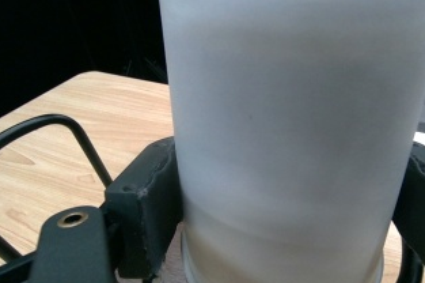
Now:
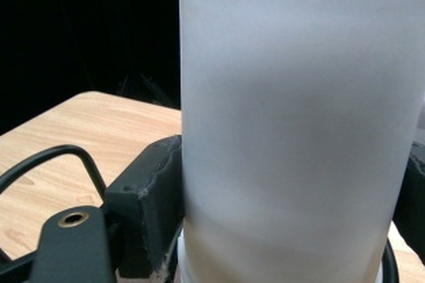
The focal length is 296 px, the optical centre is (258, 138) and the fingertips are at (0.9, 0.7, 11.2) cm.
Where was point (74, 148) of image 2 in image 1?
[64, 119]
